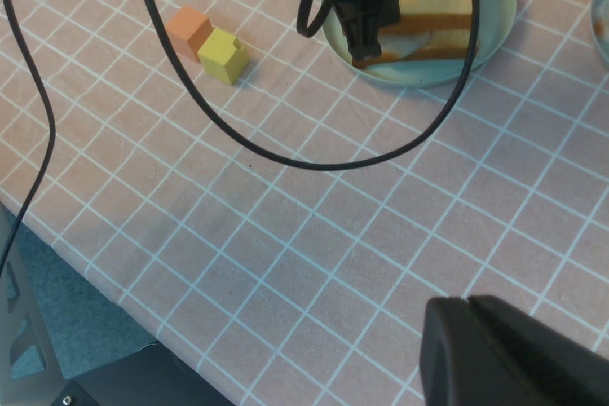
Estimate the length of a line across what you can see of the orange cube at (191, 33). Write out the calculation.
Physical size ≈ 4.2 cm
Edge pixels: (169, 22), (205, 40)
Size in the image = √((205 − 169)² + (40 − 22)²) = 40 px
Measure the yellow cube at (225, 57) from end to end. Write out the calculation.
Physical size ≈ 4.7 cm
Edge pixels: (204, 43), (243, 70)
Size in the image = √((243 − 204)² + (70 − 43)²) = 47 px
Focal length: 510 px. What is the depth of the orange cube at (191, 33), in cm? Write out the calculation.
Depth = focal length × physical size / size in the image = 510 × 4.2 / 40 = 53.5 cm
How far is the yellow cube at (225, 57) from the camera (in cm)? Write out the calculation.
Depth = focal length × physical size / size in the image = 510 × 4.7 / 47 = 51.0 cm
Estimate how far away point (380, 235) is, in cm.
44.8
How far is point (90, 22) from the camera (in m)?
0.611
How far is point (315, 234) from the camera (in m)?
0.461
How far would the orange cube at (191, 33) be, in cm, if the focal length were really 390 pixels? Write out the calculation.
Depth = focal length × physical size / size in the image = 390 × 4.2 / 40 = 41.0 cm
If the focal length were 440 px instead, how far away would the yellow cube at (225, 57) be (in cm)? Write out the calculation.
Depth = focal length × physical size / size in the image = 440 × 4.7 / 47 = 44.0 cm
